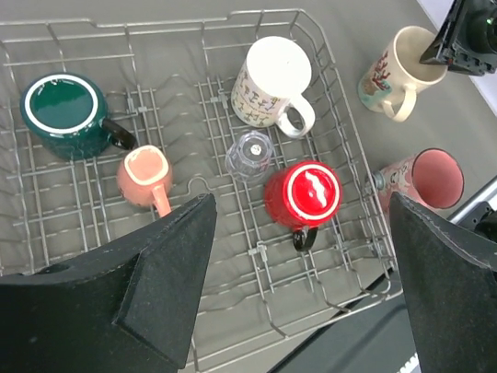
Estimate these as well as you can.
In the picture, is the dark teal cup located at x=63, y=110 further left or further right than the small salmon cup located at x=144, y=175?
left
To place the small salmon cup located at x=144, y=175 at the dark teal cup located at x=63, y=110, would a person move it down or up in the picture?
up
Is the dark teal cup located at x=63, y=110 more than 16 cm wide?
no
